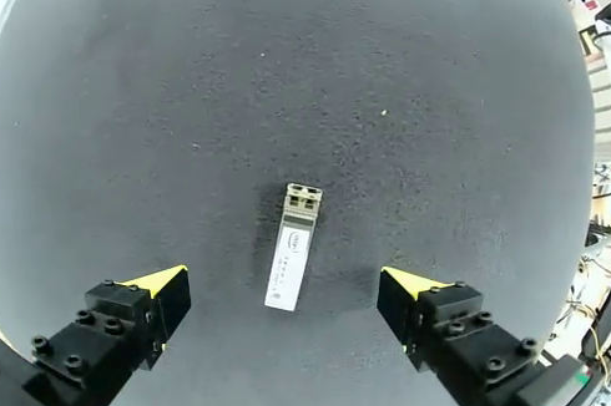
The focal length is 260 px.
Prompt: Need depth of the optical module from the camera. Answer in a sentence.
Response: Looking through the camera, the optical module is about 11 centimetres away.

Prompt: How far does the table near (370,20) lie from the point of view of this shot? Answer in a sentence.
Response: The range from the camera to the table is 11 centimetres.

